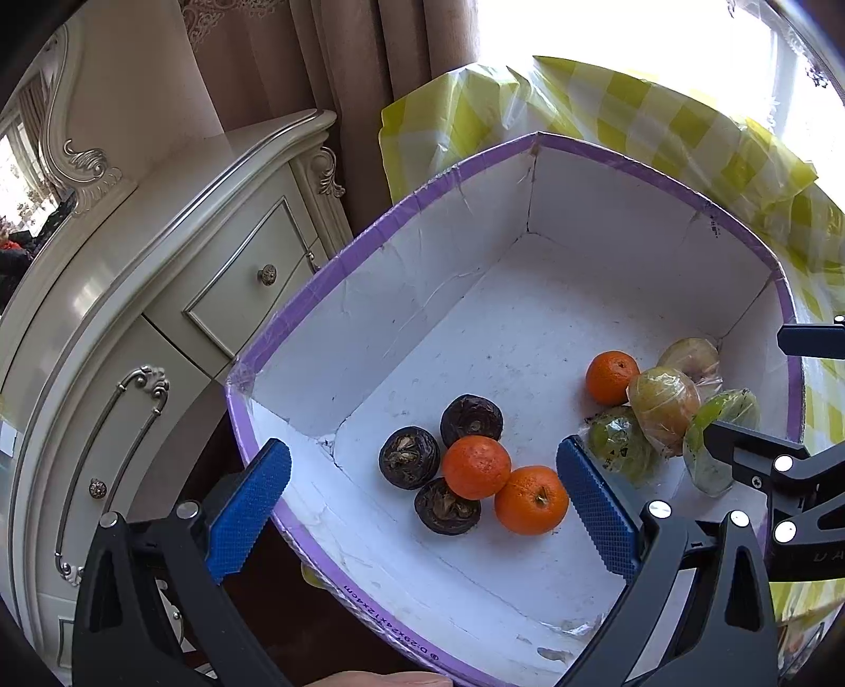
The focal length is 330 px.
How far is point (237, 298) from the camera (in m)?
0.365
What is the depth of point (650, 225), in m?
0.222
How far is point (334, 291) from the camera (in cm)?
16.8
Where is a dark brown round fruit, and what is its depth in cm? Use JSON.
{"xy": [470, 414], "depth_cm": 20.4}
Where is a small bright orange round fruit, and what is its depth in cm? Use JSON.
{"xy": [476, 463], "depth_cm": 16.8}
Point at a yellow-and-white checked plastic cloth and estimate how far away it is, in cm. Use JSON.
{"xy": [473, 108], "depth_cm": 21.6}
